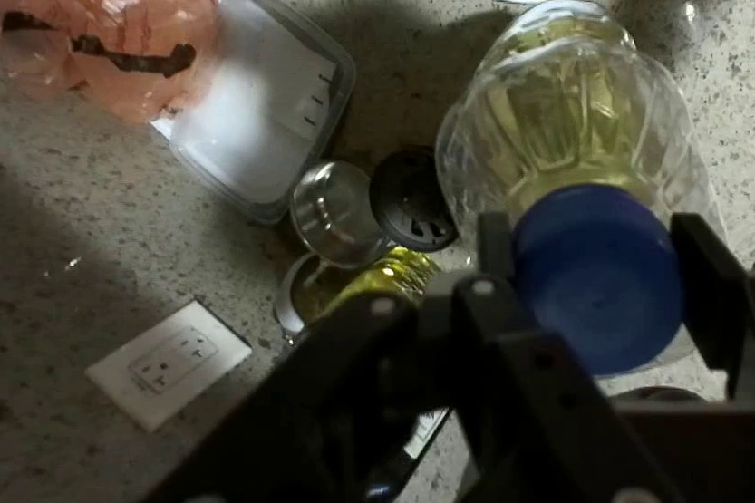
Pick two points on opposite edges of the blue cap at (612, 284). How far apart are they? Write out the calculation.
Actual size ≈ 4.5 cm
Endpoints: (533, 205), (671, 343)
Apparent size = √((671 - 533)² + (343 - 205)²) = 195 px
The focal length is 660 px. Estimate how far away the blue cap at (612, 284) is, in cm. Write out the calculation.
Distance from the camera = focal length × actual size / apparent size = 660 × 4.5 / 195 = 15.2 cm
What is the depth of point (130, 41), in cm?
59.2
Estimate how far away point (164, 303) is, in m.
0.576
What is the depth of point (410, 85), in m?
0.616
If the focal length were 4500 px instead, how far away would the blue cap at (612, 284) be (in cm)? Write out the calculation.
Distance from the camera = focal length × actual size / apparent size = 4500 × 4.5 / 195 = 103.8 cm
